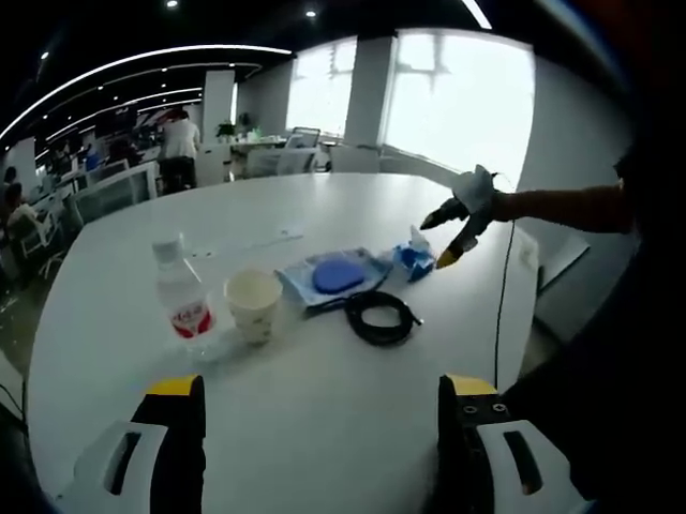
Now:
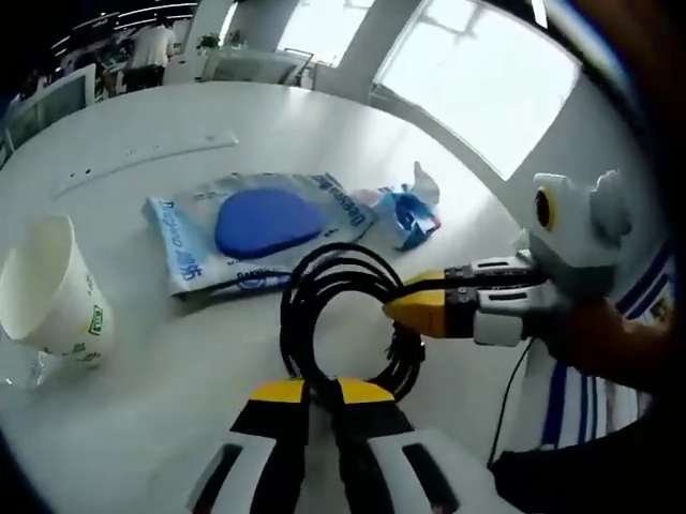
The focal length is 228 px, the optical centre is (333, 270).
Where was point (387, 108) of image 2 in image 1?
[396, 169]
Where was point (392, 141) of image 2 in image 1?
[400, 209]
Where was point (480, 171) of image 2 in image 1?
hidden
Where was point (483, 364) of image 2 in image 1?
[473, 333]
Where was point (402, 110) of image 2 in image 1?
[409, 165]
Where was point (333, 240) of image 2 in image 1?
[371, 283]
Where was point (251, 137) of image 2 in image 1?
[310, 229]
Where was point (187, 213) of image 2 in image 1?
[295, 275]
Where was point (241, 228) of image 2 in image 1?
[327, 280]
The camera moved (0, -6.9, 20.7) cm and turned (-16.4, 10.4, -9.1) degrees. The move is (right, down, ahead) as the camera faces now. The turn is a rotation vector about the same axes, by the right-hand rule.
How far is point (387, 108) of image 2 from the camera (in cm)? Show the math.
In image 1: (396, 169)
Lens distortion: too large to triangulate
Depth by eye ≈ 181.5 cm
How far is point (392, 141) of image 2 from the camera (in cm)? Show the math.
In image 1: (400, 209)
Lens distortion: too large to triangulate
Depth by eye ≈ 47.9 cm
